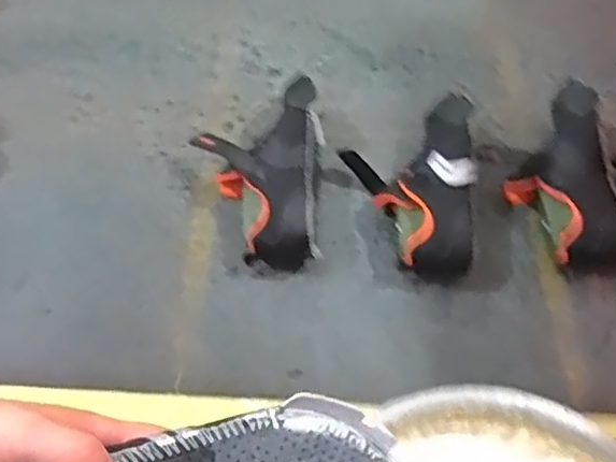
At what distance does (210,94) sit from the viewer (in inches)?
34.26

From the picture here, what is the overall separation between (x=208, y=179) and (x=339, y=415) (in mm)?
487

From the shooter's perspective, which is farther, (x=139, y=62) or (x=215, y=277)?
(x=139, y=62)

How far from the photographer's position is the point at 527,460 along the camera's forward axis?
578 millimetres

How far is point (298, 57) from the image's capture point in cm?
91.7

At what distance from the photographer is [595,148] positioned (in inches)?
31.14

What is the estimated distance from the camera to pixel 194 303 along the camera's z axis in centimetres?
73.2

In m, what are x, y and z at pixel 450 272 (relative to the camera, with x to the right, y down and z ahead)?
(0.153, 0.045, 0.734)

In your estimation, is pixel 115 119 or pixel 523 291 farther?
pixel 115 119

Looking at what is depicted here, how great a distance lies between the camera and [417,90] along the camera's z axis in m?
0.895

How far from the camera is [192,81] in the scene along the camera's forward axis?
88.5 cm

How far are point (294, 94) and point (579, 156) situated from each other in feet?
1.118

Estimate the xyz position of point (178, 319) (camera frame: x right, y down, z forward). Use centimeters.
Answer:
(-14.0, 9.7, 72.3)

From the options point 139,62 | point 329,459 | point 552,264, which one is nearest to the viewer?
point 329,459

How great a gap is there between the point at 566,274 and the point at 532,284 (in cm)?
4.6

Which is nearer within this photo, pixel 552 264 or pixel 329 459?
pixel 329 459

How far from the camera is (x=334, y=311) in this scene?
73.6cm

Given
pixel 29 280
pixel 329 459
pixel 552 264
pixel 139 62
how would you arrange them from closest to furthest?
1. pixel 329 459
2. pixel 29 280
3. pixel 552 264
4. pixel 139 62

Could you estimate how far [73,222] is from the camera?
0.761m

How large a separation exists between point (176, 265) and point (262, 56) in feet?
1.089

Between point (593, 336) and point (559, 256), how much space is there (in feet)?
0.315

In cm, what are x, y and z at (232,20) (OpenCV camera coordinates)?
(-10.7, -30.0, 94.8)

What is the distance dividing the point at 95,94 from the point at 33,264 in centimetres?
26.0
